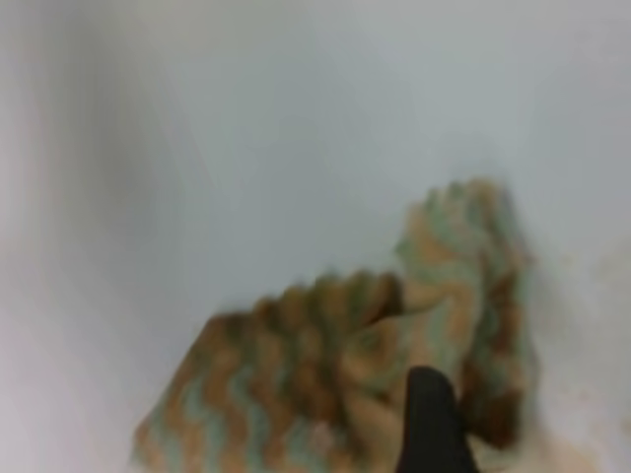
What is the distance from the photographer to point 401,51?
0.666ft

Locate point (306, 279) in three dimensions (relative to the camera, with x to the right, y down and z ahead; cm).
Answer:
(0.0, 0.8, 19.2)

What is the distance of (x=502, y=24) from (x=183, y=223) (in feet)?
0.405

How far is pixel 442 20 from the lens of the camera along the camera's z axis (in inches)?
7.91

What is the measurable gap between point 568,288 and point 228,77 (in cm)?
13.1

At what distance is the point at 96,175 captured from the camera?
204 millimetres

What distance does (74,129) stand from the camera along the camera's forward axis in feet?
0.674

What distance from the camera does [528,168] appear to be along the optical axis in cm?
19.3

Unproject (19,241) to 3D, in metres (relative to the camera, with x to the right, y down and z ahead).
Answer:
(-0.096, -0.004, 0.203)

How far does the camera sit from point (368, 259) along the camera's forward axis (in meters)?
0.193

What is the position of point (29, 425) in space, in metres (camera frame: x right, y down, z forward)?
(-0.090, 0.056, 0.198)

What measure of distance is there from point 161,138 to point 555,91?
13.1 cm

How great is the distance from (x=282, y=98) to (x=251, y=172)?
0.091 feet

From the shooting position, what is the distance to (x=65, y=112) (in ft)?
0.677

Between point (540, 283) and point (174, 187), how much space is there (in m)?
0.123

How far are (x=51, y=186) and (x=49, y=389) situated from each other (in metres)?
0.068

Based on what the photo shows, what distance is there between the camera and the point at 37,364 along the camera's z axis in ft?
0.655

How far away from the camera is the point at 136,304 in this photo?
0.653 feet
